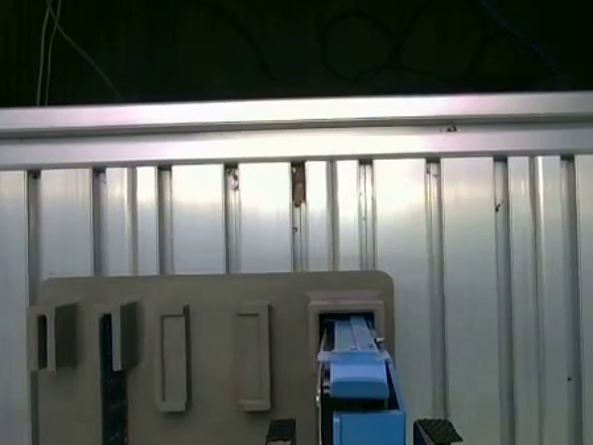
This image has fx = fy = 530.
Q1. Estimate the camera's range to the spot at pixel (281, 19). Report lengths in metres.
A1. roughly 1.156 m

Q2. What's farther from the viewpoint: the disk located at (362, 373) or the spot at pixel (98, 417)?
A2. the spot at pixel (98, 417)

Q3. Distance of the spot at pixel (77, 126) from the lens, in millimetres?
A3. roughly 323 mm

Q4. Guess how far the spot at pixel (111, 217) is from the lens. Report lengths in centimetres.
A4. roughly 32.0 cm

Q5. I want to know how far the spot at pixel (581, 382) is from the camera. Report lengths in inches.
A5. roughly 11.7 in

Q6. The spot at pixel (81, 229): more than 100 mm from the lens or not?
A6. yep

